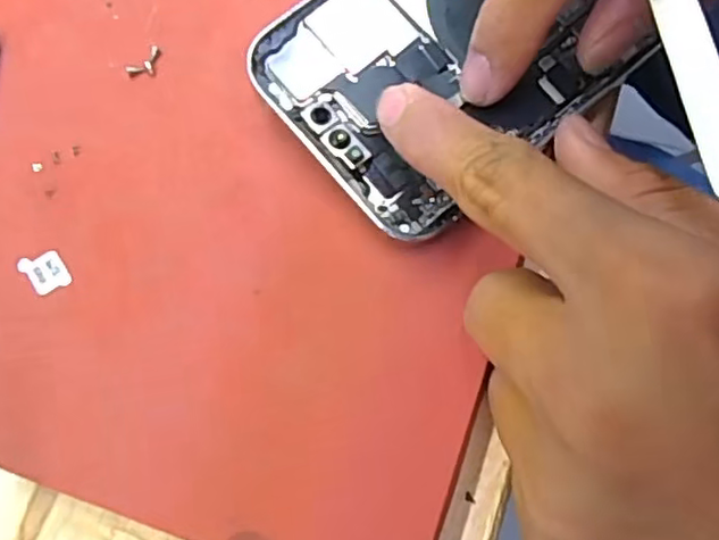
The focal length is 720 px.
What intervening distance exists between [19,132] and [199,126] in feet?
0.166

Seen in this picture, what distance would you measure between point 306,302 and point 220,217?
3.3cm

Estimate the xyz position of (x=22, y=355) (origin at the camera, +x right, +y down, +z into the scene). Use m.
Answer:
(-0.087, 0.022, 0.185)

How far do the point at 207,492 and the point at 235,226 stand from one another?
0.069 metres

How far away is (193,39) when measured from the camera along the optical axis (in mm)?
209

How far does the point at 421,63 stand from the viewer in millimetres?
195

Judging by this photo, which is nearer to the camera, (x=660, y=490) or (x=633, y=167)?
(x=660, y=490)

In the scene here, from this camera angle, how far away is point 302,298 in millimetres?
190

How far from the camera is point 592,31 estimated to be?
0.581 ft

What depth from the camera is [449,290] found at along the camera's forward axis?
189mm

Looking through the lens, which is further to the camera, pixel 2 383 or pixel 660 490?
pixel 2 383

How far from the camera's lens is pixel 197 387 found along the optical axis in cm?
18.2

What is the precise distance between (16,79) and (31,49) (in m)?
0.010

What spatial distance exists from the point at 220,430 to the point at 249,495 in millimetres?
17

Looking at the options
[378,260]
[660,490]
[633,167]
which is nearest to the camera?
[660,490]

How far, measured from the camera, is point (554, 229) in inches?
5.32

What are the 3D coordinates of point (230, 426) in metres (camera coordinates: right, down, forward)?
(-0.033, 0.039, 0.180)

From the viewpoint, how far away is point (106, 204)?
197 mm

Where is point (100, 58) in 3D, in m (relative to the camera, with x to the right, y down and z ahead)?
(-0.075, -0.061, 0.208)

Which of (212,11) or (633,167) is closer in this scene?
(633,167)

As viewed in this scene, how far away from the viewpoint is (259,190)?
196 millimetres

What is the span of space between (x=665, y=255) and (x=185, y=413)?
0.387ft

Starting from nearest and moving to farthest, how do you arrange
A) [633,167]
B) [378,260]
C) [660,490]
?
[660,490] < [633,167] < [378,260]
